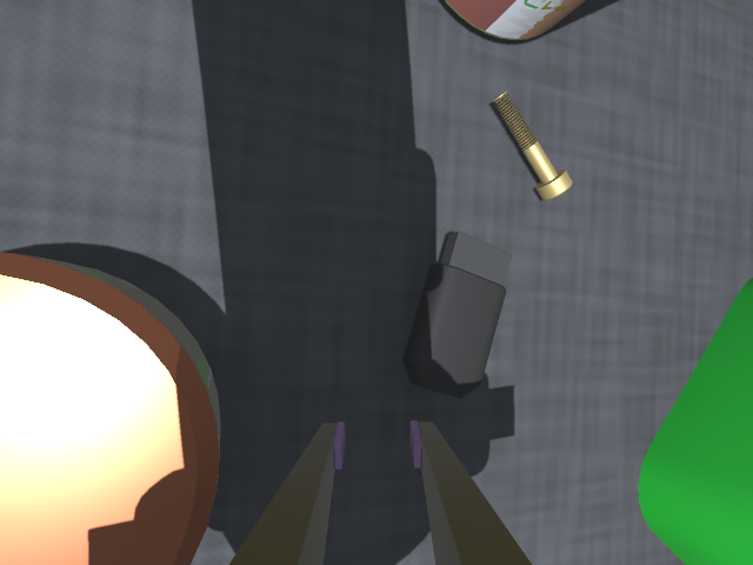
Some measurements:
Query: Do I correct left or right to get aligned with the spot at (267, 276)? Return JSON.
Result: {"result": "left"}
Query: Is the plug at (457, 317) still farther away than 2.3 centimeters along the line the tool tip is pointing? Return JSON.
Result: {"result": false}
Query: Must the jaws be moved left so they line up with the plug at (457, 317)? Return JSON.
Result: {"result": false}
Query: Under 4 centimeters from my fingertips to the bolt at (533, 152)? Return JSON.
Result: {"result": false}
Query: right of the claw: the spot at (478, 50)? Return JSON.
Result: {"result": true}
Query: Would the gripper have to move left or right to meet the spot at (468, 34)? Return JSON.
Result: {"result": "right"}
